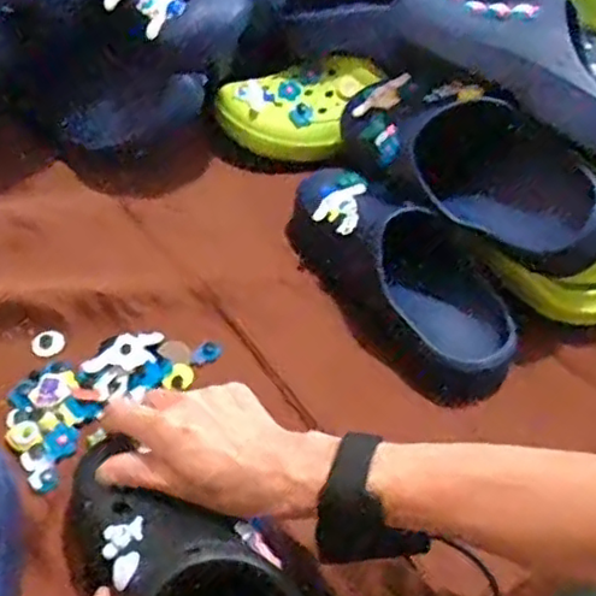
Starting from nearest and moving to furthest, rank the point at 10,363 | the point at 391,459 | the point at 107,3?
the point at 391,459 → the point at 10,363 → the point at 107,3

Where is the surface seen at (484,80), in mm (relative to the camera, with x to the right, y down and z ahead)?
(161, -188, 633)

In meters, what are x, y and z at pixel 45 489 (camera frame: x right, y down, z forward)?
(-0.178, 0.135, 0.535)

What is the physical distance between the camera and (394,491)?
398 mm

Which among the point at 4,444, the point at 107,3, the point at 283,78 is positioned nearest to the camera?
the point at 4,444

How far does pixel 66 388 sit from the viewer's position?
576mm

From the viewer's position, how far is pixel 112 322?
0.639m

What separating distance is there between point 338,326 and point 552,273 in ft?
0.605

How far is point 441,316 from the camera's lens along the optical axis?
1.993 ft

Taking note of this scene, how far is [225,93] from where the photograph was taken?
2.551 feet

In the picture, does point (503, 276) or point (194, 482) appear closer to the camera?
point (194, 482)

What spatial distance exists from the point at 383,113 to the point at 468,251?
16.4cm

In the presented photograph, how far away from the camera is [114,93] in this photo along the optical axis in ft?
2.413

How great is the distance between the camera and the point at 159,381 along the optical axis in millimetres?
592

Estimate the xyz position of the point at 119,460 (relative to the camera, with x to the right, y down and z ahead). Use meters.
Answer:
(-0.111, 0.101, 0.470)

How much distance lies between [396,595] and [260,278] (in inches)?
11.71

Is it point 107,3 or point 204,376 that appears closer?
point 204,376

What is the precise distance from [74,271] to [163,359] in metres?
0.133

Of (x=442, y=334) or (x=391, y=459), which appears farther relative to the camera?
(x=442, y=334)

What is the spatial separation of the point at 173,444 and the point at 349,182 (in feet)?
1.053

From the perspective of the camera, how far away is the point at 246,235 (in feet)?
2.316

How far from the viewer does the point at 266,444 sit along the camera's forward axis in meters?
0.453

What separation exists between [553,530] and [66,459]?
0.347m
